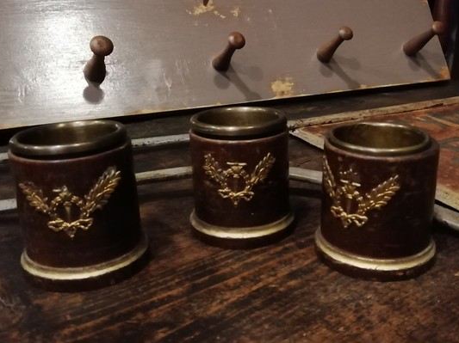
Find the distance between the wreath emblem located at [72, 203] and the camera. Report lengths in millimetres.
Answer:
390 millimetres.
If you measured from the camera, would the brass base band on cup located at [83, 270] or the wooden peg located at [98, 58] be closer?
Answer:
The brass base band on cup.
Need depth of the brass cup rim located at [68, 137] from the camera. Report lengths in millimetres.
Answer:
431 millimetres.
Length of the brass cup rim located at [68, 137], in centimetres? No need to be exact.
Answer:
6 centimetres.
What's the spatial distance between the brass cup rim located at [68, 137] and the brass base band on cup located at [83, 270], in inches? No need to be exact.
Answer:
3 inches.
